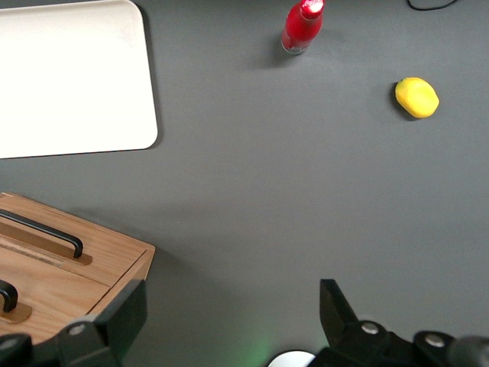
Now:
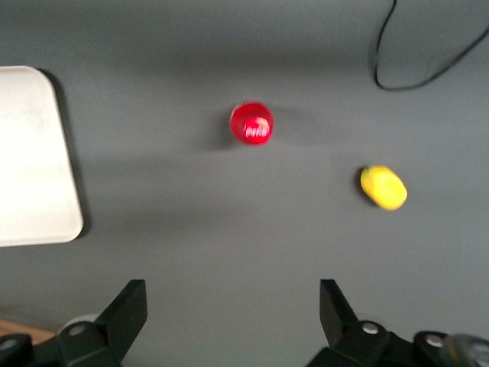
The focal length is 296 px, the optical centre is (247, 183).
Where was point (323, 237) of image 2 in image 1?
[362, 149]
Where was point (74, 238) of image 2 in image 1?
[150, 146]
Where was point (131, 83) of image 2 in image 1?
[202, 11]
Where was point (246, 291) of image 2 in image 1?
[293, 201]
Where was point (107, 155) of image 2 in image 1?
[180, 73]
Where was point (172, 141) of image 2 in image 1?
[233, 60]
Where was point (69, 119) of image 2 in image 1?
[152, 43]
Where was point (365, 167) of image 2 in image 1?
[399, 79]
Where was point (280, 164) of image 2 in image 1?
[324, 79]
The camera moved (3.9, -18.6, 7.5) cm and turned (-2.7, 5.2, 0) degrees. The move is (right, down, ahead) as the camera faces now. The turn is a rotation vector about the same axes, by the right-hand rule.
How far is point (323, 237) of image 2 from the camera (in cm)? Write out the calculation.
Same point in image 1: (362, 149)
Lens distortion: small
With the camera's turn undone = (362, 149) rotated by (2.7, -5.2, 0) degrees = (333, 136)
Disparity in y = 136 - 237 = -101 px
Pixels from centre = 136 - 183 = -47 px
Depth = (focal length * move down - pixels from centre * move ahead) / disparity = (296 * (-18.6) - (-47) * 7.5) / (-101) = (-5505.6 - (-352.5)) / (-101) = -5153.1 / (-101) = 51.0 cm
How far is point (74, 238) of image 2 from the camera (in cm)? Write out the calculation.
Same point in image 1: (150, 146)
Lens distortion: small
With the camera's turn undone = (150, 146) rotated by (2.7, -5.2, 0) degrees = (118, 130)
Disparity in y = 130 - 238 = -108 px
Pixels from centre = 130 - 183 = -53 px
Depth = (focal length * move down - pixels from centre * move ahead) / disparity = (296 * (-18.6) - (-53) * 7.5) / (-108) = (-5505.6 - (-397.5)) / (-108) = -5108.1 / (-108) = 47.3 cm
